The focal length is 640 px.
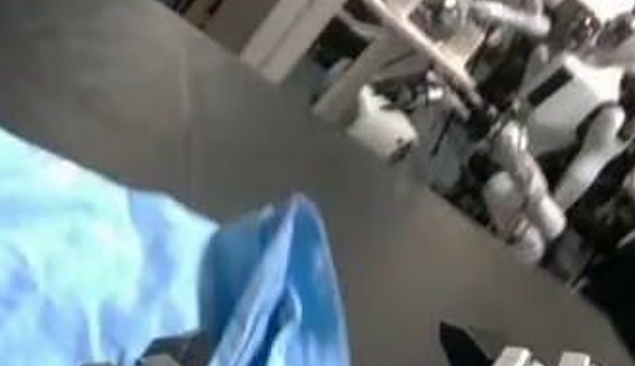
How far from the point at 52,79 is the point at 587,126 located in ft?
6.228

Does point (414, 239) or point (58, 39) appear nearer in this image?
point (58, 39)

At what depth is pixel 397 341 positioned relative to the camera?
436mm

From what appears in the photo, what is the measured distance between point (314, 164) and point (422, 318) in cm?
15.2

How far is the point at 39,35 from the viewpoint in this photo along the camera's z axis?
365mm

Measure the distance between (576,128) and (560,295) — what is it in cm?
131.1

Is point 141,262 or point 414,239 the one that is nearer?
point 141,262

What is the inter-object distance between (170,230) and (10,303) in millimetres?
104

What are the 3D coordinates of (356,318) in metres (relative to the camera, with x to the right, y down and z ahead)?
(0.026, 0.089, 0.416)

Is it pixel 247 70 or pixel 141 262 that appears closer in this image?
pixel 141 262

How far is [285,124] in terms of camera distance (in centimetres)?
54.2

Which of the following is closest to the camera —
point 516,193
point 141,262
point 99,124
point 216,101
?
point 141,262

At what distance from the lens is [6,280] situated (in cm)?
23.4

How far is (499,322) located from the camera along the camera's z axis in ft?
1.969

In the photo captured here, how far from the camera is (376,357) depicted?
40.1cm

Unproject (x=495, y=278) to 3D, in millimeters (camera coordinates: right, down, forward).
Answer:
(189, 102, 677)

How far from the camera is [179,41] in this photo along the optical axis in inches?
19.51

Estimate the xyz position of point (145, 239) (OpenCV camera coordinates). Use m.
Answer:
(-0.084, 0.028, 0.305)

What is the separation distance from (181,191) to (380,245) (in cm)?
20.5

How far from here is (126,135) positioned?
363mm

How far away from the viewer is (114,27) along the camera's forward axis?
43.6cm

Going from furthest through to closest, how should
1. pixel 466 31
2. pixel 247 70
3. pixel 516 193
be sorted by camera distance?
pixel 516 193
pixel 466 31
pixel 247 70

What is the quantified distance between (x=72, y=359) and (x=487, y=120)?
64.79 inches
